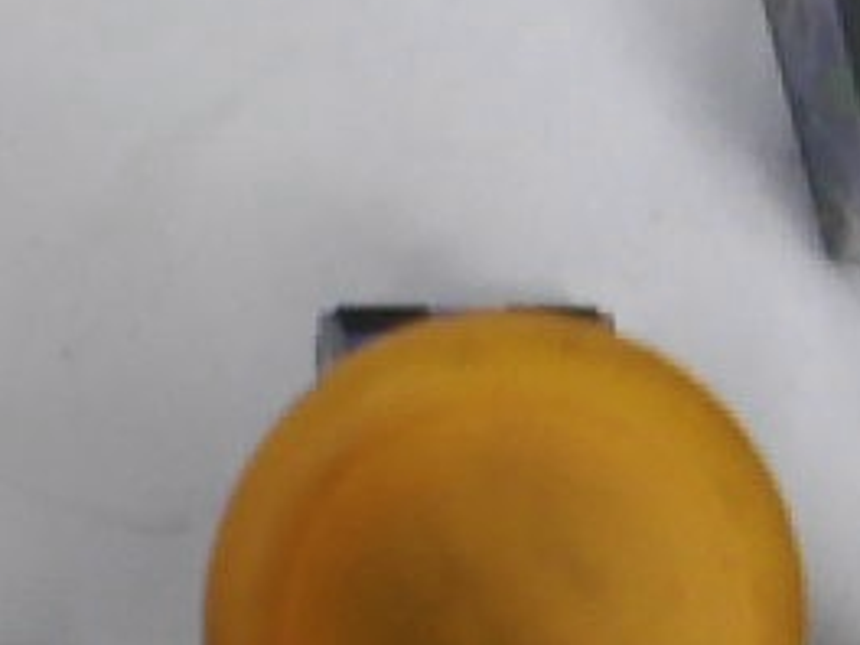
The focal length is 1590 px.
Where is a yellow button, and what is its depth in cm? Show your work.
Location: (506, 591)
Edges: (206, 617), (802, 617)
Span in the image = 802 - 206 = 596 px
Actual span: about 3.8 cm
Depth = focal length * actual span / span in the image = 1590 * 3.8 / 596 = 10.1 cm
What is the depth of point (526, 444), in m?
0.10
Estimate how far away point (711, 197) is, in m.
0.17
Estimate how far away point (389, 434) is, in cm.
9.9
